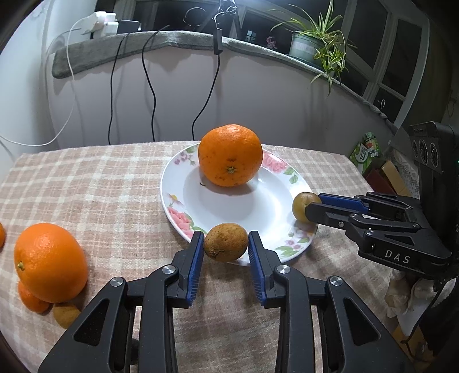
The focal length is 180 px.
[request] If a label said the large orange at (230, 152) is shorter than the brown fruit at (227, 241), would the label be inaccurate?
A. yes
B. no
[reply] A.
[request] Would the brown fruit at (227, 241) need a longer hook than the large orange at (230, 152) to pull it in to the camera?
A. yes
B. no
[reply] B.
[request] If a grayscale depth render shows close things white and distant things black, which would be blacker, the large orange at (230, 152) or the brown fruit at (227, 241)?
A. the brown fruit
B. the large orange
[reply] B.
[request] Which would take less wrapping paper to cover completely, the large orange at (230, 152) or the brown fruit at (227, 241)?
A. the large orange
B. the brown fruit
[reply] B.
